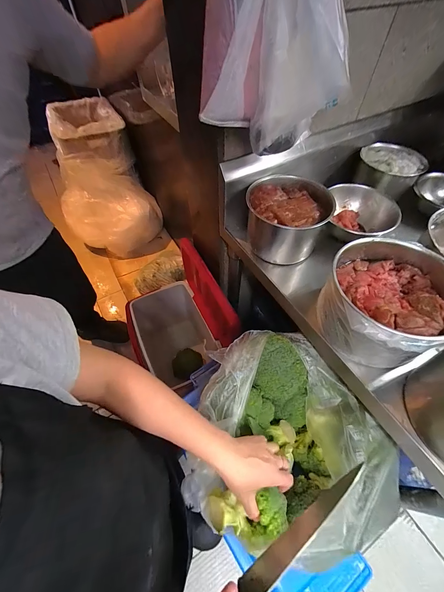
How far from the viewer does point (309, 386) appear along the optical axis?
48.4 centimetres

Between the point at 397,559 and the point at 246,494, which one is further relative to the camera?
the point at 397,559

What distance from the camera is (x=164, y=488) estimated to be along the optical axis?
1.097 feet

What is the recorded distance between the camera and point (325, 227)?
23.72 inches

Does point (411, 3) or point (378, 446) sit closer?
point (378, 446)

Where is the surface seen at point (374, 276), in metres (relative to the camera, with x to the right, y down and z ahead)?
(0.267, -0.033, 0.442)

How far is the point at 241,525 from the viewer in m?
0.369

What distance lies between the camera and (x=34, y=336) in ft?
0.775

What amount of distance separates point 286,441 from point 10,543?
449mm

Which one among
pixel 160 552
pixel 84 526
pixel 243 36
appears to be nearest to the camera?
pixel 84 526

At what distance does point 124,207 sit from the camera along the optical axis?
1.398m

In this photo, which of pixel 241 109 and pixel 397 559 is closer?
pixel 241 109

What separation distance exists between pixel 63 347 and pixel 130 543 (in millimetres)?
194

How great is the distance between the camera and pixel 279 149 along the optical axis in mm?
447

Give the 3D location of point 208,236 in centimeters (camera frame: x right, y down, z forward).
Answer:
(-9.1, -41.1, 176.6)

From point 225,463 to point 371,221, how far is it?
0.574m

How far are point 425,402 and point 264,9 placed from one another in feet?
1.908

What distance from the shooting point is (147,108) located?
1551 mm

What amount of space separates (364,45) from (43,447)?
780 millimetres

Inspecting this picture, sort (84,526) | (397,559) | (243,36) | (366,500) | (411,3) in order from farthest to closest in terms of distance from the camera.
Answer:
(397,559)
(411,3)
(366,500)
(243,36)
(84,526)

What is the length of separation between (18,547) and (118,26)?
950 millimetres

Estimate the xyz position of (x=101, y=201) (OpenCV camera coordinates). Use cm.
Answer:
(-67.8, -52.9, 142.7)

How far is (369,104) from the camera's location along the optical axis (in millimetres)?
605
